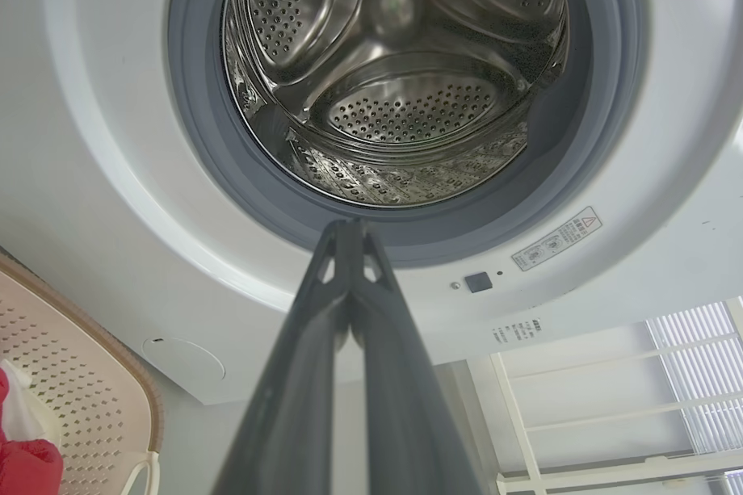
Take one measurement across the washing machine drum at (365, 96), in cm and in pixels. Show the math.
Actual size ≈ 33.4 cm
Opposite edges: (176, 96), (620, 96)
Size in the image = 620 − 176 = 444 px
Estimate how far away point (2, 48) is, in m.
0.29
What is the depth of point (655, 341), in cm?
194.8
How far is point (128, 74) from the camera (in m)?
0.31
